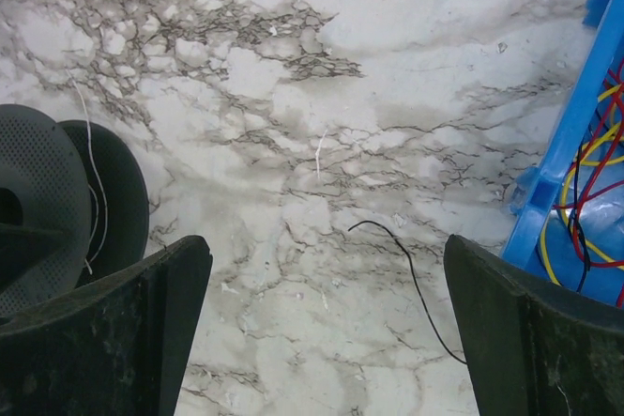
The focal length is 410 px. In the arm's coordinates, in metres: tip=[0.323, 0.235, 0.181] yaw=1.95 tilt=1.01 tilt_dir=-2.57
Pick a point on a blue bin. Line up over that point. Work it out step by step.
Blue bin: at (577, 115)
Going straight down, the gripper lands at: (399, 240)
Offset right in the image ~ 0.098 m
Offset up in the image ~ 0.054 m
Image right, in the arm's axes = (cos(yaw), sin(yaw)) = (cos(1.95), sin(1.95)) = (-0.370, 0.929)
Image up, in the arm's axes = (-sin(yaw), cos(yaw)) = (-0.929, -0.370)
Move = offset right * image right + offset up * image up = 0.098 * (-0.370, 0.929) + 0.054 * (-0.929, -0.370) = (-0.086, 0.071) m
Target = tip + move = (0.323, 0.235) + (-0.086, 0.071) = (0.237, 0.306) m
Distance to move = sqrt((-0.086)**2 + 0.071**2) = 0.112 m
Lined up already (within 0.02 m)? 0.112 >= 0.02, so no
